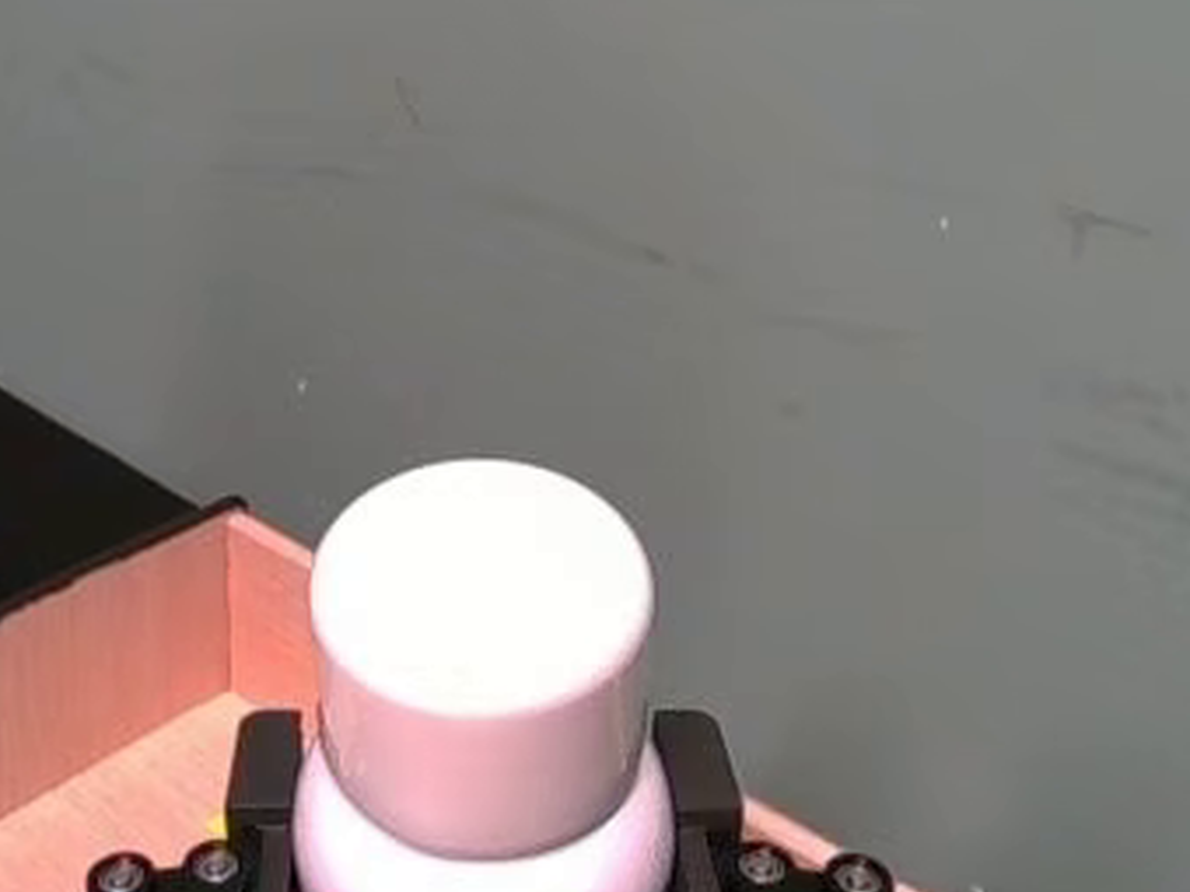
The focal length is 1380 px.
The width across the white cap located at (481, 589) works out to 0.030 m.
